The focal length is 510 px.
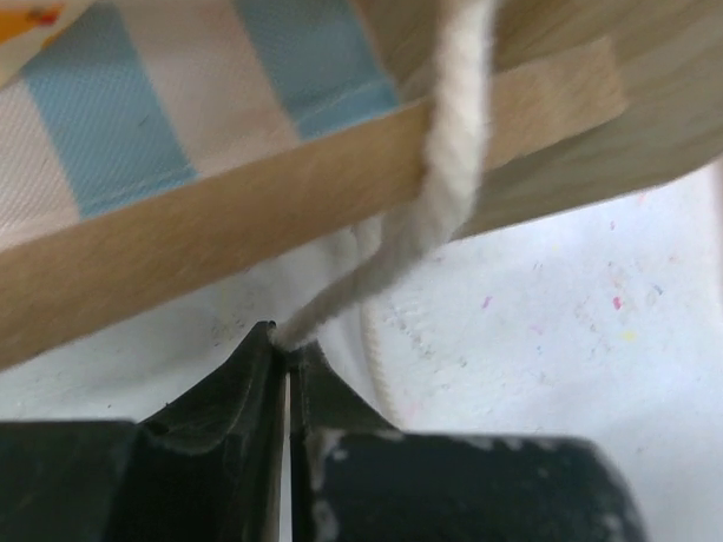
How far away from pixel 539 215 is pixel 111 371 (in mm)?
137

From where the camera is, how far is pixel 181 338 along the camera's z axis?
17.0 centimetres

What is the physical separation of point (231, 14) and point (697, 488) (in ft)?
0.92

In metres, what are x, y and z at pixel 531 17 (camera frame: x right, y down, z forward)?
(0.028, -0.043, 0.090)

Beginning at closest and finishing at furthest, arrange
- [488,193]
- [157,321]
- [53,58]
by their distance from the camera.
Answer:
[53,58] → [488,193] → [157,321]

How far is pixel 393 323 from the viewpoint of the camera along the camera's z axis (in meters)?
0.20

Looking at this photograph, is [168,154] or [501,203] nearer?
[168,154]

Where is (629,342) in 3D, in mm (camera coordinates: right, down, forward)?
(120, 32, 244)

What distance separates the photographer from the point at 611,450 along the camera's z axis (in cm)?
23.5

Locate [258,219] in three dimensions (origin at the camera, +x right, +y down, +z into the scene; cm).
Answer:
(-1.3, -0.6, 6.1)

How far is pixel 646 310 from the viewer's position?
250mm

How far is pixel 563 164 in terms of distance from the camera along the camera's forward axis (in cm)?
10.2

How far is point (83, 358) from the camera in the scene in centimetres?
15.7

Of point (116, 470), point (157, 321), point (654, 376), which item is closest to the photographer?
point (116, 470)

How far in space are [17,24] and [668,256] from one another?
273 millimetres

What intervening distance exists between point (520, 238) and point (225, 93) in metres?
0.17

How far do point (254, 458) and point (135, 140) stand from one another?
0.06 meters

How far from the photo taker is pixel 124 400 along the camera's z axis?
161mm

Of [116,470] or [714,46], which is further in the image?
[714,46]

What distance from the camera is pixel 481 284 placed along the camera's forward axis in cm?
21.8

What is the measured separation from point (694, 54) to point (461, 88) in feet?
0.12

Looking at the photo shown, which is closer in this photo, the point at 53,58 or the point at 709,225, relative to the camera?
the point at 53,58

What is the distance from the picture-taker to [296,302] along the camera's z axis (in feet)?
0.61
